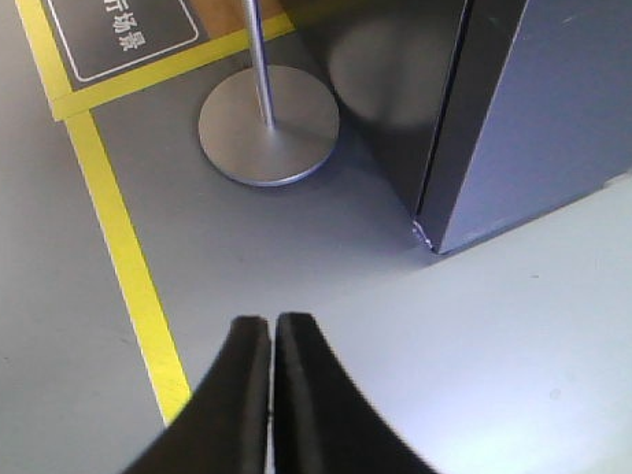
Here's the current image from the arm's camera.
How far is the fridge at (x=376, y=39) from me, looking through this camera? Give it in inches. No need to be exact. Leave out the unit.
38
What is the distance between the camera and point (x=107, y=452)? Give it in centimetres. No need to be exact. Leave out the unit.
106
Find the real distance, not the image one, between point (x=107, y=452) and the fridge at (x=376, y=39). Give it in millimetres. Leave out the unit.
750
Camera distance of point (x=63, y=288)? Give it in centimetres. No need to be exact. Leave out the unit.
117
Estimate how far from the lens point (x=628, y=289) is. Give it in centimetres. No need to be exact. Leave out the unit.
114
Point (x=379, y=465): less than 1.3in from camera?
no
